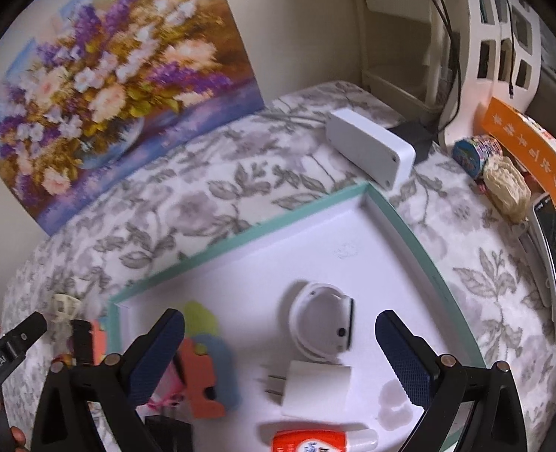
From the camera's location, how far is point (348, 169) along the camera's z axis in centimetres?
25.4

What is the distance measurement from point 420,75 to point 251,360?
0.732 metres

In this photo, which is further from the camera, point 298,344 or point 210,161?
point 210,161

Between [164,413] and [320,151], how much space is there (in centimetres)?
33.6

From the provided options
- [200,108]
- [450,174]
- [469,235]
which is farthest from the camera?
[200,108]

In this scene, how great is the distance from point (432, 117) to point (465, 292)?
30.9 centimetres

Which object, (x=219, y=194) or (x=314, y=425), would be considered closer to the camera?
(x=314, y=425)

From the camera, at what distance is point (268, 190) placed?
0.259 metres

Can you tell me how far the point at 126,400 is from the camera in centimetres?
4.1

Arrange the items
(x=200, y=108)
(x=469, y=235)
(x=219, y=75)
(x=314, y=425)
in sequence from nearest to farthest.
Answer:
(x=314, y=425)
(x=469, y=235)
(x=219, y=75)
(x=200, y=108)

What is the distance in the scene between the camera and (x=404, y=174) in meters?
0.209

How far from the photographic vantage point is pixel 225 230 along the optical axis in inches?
9.46

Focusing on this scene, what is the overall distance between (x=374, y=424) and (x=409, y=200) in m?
0.213

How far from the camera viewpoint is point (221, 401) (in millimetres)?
127

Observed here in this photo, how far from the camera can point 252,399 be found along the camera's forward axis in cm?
14.1

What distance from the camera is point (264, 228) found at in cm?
19.8

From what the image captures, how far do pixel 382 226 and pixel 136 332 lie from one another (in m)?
0.271

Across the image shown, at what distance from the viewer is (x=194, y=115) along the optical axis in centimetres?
33.9

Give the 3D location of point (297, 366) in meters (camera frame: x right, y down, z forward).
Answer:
(0.013, 0.092, 0.131)

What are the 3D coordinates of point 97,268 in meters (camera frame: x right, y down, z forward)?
(-0.263, 0.056, 0.256)

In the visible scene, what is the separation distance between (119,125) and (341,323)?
1.398 ft

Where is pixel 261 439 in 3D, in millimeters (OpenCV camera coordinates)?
(-13, 163, 120)

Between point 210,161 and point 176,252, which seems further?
point 210,161
